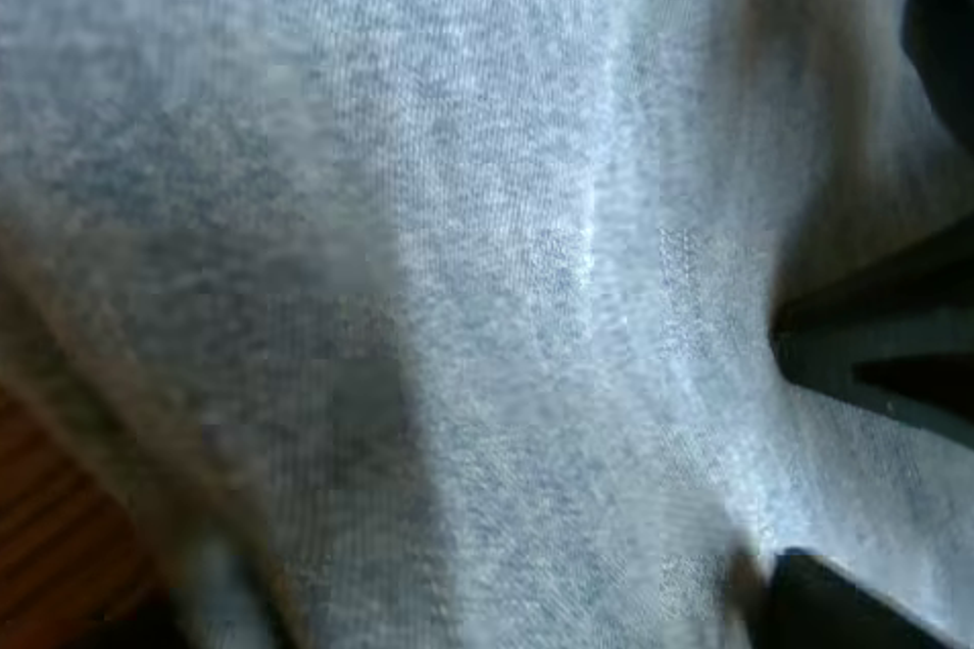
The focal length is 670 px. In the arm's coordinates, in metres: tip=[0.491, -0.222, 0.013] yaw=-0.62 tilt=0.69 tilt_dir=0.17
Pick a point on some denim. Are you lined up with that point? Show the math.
Denim: pixel (362, 231)
Going straight down, the gripper lands at: (524, 570)
Offset right in the image: about -0.025 m
Offset up in the image: about 0.046 m
Image right, in the arm's axes = (cos(yaw), sin(yaw)) = (cos(-0.62), sin(-0.62)) = (0.814, -0.581)
Image up, in the arm's axes = (-sin(yaw), cos(yaw)) = (0.581, 0.814)
Move = offset right * image right + offset up * image up = -0.025 * (0.814, -0.581) + 0.046 * (0.581, 0.814) = (0.006, 0.052) m
Target = tip + move = (0.491, -0.222) + (0.006, 0.052) = (0.497, -0.170) m
Distance to move = sqrt(0.006^2 + 0.052^2) = 0.052 m
Lined up (within 0.02 m)? 0.052 >= 0.02, so no
